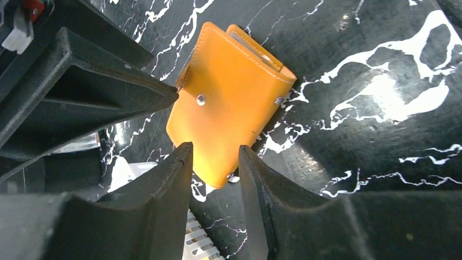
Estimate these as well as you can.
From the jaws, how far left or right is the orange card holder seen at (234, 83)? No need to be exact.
right 13 mm
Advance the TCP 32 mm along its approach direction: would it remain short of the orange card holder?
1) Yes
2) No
1
